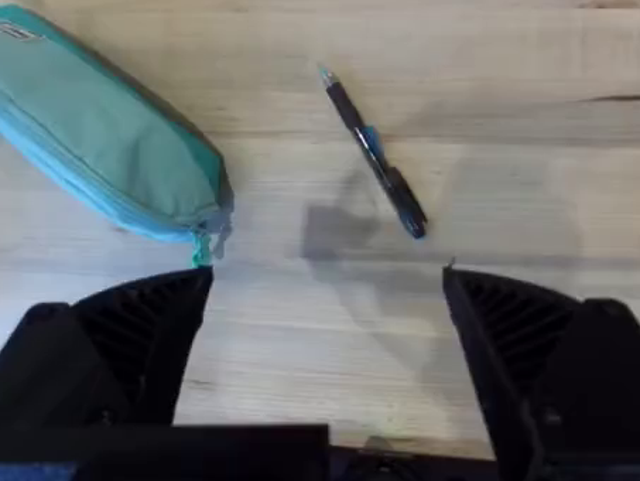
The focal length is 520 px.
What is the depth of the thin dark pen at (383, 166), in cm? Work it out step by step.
True size ≈ 13.9 cm
Endpoints: (327, 69), (423, 235)
Apparent size = √((423 − 327)² + (235 − 69)²) = 192 px
Distance from the camera = focal length × true size ÷ apparent size = 520 × 13.9 ÷ 192 = 37.6 cm
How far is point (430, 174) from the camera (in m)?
0.380
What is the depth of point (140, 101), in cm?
36.0
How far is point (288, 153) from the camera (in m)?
0.390
